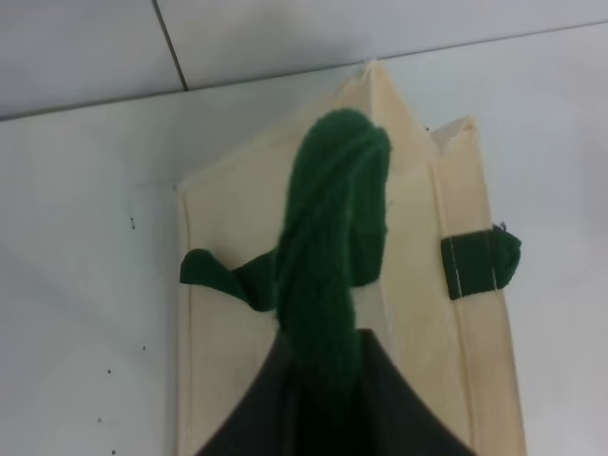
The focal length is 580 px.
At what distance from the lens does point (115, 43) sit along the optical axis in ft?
1.589

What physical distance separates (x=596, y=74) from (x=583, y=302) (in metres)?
0.207

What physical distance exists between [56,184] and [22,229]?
0.047m

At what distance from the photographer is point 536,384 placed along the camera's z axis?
0.458 metres

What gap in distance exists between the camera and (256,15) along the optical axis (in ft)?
1.560

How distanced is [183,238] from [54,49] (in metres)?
0.189

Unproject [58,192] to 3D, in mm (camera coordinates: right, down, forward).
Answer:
(-214, -28, 509)

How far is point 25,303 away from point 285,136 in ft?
0.852

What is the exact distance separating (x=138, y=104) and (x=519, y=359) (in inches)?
15.45

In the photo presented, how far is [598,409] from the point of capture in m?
0.454

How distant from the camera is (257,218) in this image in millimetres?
474

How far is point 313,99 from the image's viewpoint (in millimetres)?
526

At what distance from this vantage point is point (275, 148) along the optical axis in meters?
0.495

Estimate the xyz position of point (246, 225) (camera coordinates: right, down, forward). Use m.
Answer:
(-0.047, 0.001, 0.476)

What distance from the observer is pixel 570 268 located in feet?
1.575

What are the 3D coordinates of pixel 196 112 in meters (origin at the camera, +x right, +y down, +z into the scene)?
(-0.097, -0.102, 0.524)

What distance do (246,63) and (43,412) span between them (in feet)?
1.120

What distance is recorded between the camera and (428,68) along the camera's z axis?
52.7 centimetres
